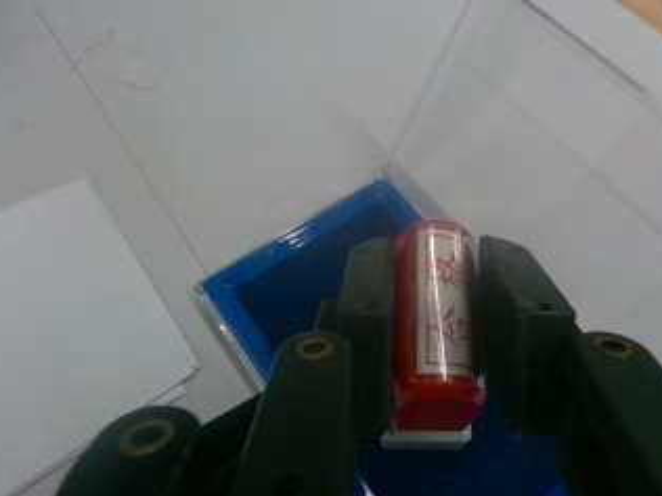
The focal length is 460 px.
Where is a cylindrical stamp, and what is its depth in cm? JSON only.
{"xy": [436, 384], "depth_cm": 8.4}
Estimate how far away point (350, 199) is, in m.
0.183
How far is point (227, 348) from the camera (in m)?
0.166
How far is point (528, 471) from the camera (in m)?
0.143
